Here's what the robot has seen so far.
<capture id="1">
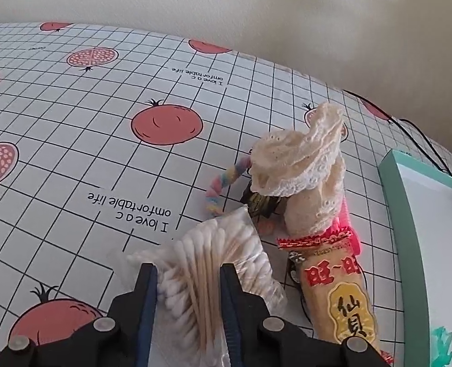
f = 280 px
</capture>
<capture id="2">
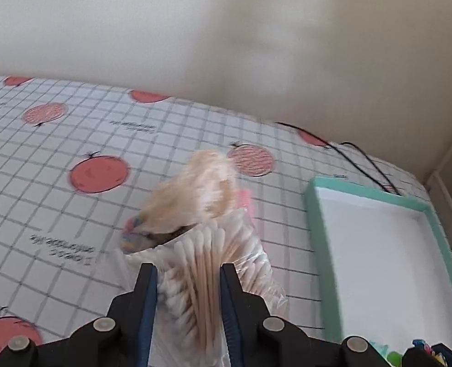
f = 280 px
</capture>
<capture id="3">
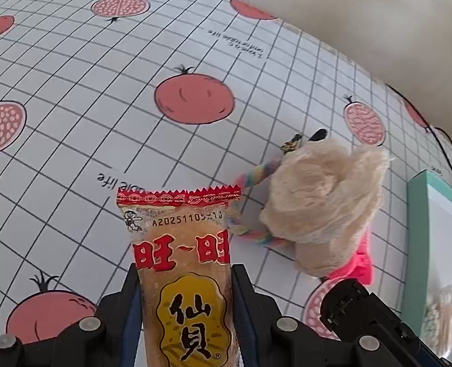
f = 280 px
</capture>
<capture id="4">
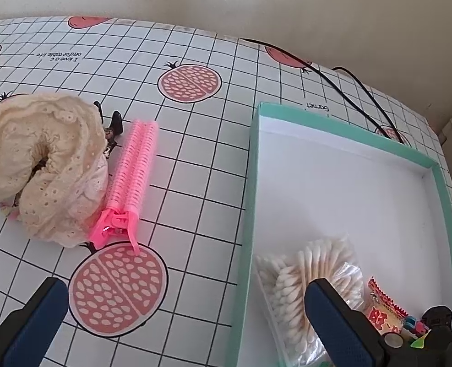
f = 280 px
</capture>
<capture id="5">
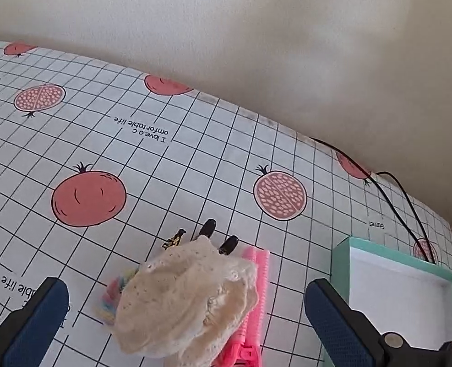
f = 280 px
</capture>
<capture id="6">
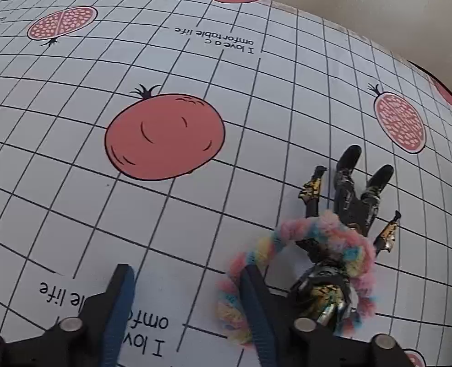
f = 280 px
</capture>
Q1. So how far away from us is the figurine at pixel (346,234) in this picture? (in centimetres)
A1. From the viewpoint of this photo, the figurine at pixel (346,234) is 11 cm away.

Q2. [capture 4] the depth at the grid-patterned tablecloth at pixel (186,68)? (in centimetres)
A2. From where the picture was taken, the grid-patterned tablecloth at pixel (186,68) is about 30 cm away.

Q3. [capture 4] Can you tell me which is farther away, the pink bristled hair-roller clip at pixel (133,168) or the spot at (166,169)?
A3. Of the pink bristled hair-roller clip at pixel (133,168) and the spot at (166,169), the one farther from the camera is the spot at (166,169).

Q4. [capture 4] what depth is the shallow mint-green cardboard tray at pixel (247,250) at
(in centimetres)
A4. The range from the camera to the shallow mint-green cardboard tray at pixel (247,250) is 18 cm.

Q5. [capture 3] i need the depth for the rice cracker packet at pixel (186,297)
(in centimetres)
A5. The distance between the camera and the rice cracker packet at pixel (186,297) comes out to 10 cm.

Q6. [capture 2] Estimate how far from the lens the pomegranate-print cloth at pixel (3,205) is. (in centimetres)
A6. The camera sees the pomegranate-print cloth at pixel (3,205) at a depth of 23 cm.

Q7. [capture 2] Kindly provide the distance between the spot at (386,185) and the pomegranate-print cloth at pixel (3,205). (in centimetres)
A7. The spot at (386,185) and the pomegranate-print cloth at pixel (3,205) are 56 cm apart.

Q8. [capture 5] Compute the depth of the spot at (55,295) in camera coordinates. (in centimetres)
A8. Looking through the camera, the spot at (55,295) is about 8 cm away.

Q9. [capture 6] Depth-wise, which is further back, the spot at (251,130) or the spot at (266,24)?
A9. Of the spot at (251,130) and the spot at (266,24), the one with the larger depth is the spot at (266,24).

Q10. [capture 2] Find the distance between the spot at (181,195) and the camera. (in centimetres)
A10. The photo places the spot at (181,195) at a depth of 18 cm.

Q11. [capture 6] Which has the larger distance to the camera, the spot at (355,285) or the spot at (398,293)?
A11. Seen from the camera, of the spot at (355,285) and the spot at (398,293) the further one is the spot at (398,293).

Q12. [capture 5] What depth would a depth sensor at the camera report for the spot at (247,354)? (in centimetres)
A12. The range from the camera to the spot at (247,354) is 18 cm.

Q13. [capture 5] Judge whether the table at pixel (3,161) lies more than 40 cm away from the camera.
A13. No.

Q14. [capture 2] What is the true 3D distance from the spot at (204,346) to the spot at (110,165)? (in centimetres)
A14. A straight line from the spot at (204,346) to the spot at (110,165) would be 26 cm long.

